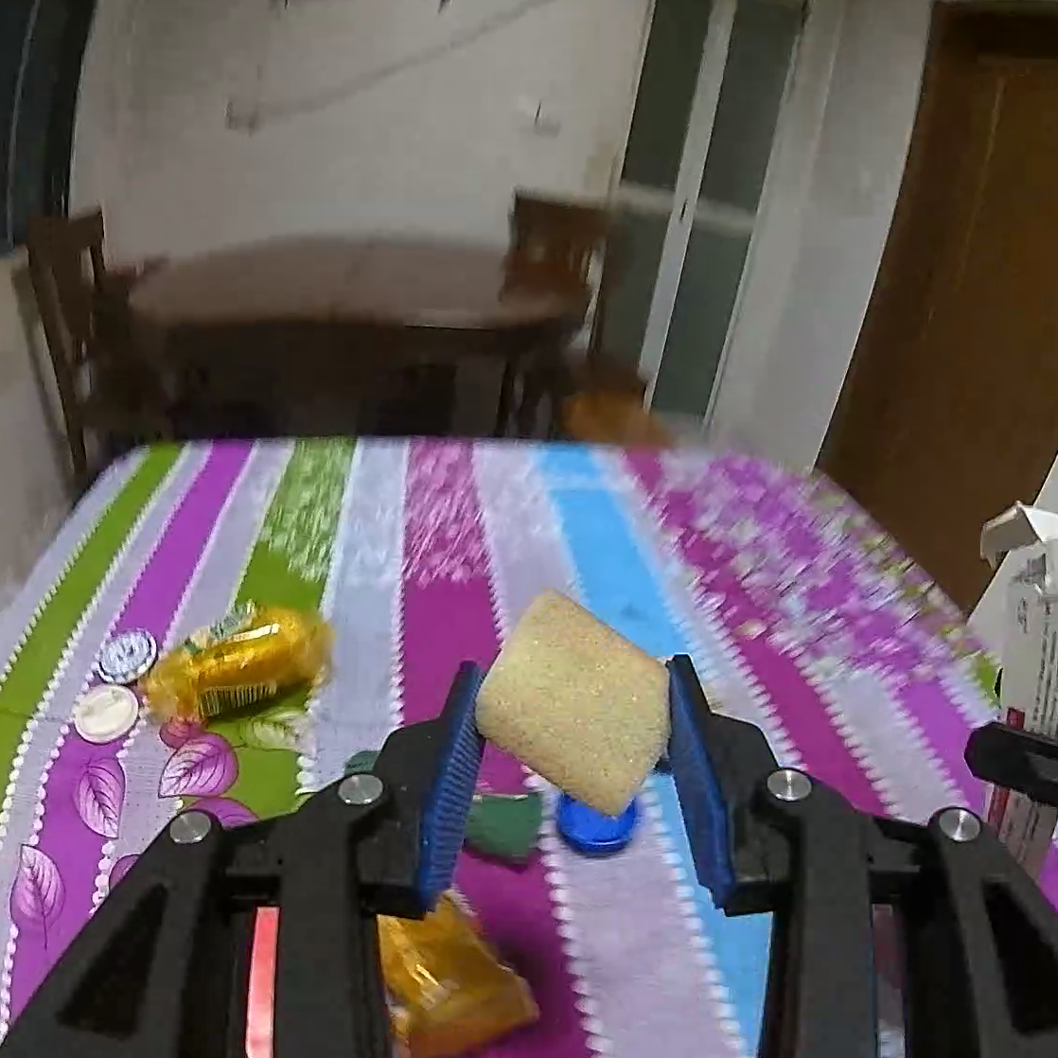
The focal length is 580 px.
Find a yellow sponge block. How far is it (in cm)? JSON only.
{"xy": [572, 704], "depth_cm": 10.4}
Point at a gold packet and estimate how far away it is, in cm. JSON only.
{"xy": [449, 983], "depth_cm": 13.9}
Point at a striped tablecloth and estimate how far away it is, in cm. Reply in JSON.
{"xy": [438, 576], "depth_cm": 36.7}
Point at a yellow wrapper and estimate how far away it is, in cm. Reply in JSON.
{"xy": [240, 661], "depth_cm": 24.0}
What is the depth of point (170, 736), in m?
0.221
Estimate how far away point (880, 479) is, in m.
1.991
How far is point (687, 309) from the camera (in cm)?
222.4
